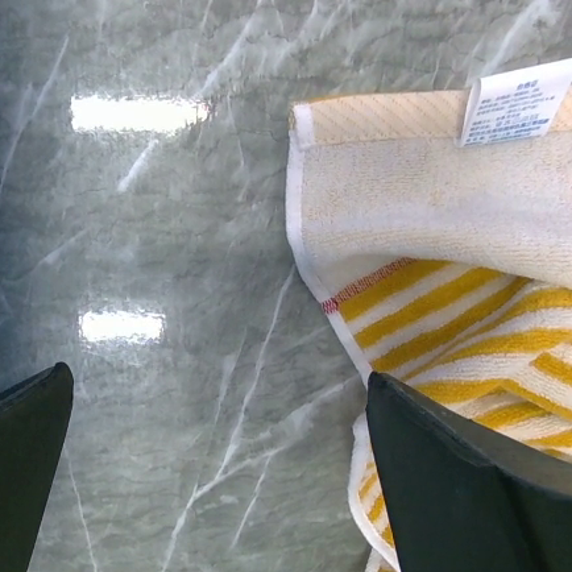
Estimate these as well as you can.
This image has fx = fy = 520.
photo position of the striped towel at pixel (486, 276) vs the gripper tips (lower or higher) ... Higher
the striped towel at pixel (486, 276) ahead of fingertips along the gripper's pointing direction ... 7 cm
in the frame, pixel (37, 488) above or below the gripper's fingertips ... Below
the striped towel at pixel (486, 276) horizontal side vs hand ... Right
